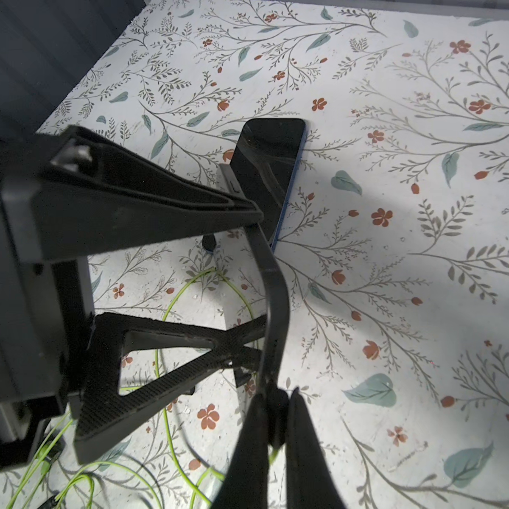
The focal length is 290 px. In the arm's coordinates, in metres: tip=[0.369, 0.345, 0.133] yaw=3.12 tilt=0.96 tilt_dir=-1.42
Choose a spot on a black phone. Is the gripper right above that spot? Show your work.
Black phone: pixel (267, 156)
Where the gripper would land: (283, 412)
Offset right in the picture ≈ -0.039 m
Offset up in the picture ≈ 0.205 m
Picture right, in the arm's axes = (cos(yaw), sin(yaw)) = (cos(3.12), sin(3.12)) = (-1.000, 0.022)
Picture up, in the arm's axes = (-sin(yaw), cos(yaw)) = (-0.022, -1.000)
Move = offset right × picture right + offset up × picture up = -0.039 × (-1.000, 0.022) + 0.205 × (-0.022, -1.000) = (0.034, -0.206) m
New position = tip + move = (0.369, 0.345) + (0.034, -0.206) = (0.403, 0.139) m
Length of the move = √(0.034² + (-0.206)²) = 0.209 m
Lined up (within 0.02 m)? 0.209 ≥ 0.02, so no
